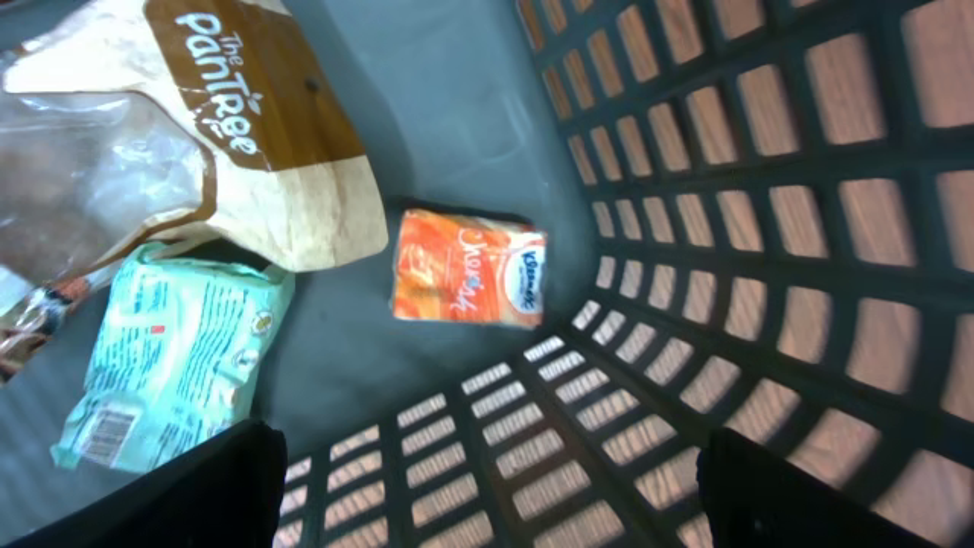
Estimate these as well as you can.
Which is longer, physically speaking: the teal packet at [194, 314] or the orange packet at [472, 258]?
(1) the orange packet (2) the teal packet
2
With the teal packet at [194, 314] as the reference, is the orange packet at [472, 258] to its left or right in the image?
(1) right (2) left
1
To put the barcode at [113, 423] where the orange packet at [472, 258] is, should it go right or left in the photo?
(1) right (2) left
1
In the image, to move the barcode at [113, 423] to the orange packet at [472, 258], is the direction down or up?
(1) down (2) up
2
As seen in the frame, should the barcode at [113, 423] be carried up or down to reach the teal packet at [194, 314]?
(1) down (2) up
2
